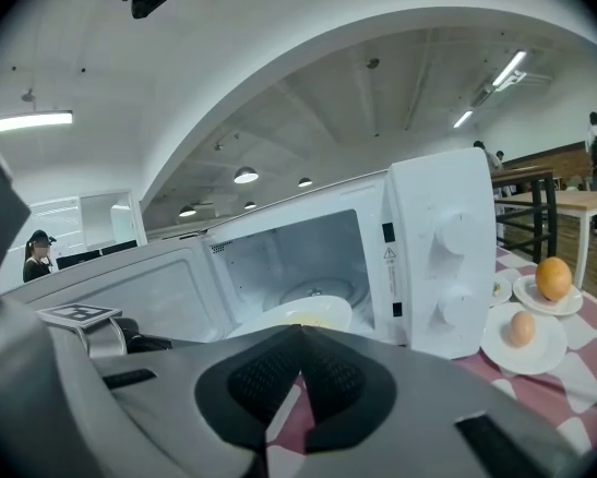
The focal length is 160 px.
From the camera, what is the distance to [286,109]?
2.45m

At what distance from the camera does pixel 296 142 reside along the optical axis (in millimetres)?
3559

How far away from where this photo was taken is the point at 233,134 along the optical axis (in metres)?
2.73

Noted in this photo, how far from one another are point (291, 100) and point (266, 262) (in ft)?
9.70

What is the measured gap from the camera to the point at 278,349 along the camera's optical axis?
77 mm

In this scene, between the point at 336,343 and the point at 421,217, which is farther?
the point at 421,217

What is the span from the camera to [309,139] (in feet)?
11.55

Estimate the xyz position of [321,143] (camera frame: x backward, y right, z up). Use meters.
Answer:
(-3.802, 0.574, 2.426)

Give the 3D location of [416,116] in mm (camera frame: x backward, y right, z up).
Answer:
(-2688, 2631, 2772)

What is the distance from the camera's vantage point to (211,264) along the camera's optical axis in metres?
0.30

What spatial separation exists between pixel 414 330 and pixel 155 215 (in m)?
5.47

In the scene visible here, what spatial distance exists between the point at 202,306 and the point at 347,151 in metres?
4.58

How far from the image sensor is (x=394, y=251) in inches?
6.78

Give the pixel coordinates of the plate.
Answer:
(306, 314)

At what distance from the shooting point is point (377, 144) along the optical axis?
3538 mm

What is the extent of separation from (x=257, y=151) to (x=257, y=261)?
3832mm

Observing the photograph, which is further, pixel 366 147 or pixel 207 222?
pixel 207 222

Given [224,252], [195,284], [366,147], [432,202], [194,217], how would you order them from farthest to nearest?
[194,217]
[366,147]
[224,252]
[195,284]
[432,202]
